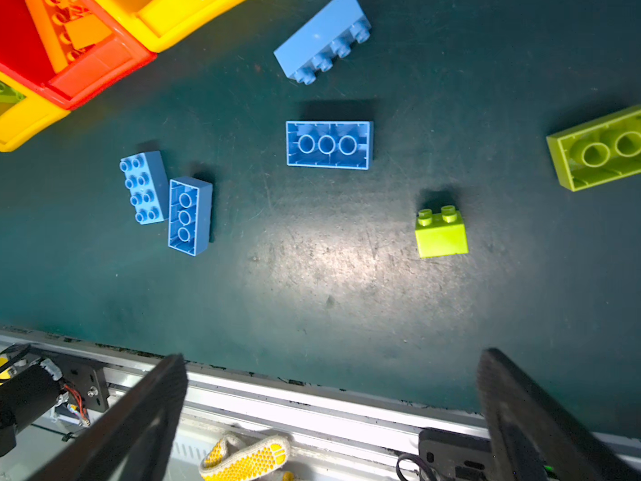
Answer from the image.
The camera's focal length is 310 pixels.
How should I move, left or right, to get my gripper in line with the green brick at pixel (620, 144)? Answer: right
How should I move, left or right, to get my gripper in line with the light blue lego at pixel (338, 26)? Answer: right
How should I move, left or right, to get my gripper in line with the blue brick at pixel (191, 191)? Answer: left
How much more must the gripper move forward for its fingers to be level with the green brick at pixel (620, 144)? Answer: approximately 10.5 centimetres
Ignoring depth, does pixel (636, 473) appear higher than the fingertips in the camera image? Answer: no
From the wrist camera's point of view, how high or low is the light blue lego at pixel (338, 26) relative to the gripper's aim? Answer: up: 9.1 centimetres
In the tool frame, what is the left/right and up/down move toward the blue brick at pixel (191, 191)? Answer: left: 11.5 centimetres and down: 3.4 centimetres
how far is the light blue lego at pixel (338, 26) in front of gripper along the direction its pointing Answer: approximately 15.9 centimetres
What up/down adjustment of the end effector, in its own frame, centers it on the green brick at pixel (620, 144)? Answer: up: 3.4 centimetres
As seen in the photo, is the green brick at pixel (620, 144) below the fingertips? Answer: no
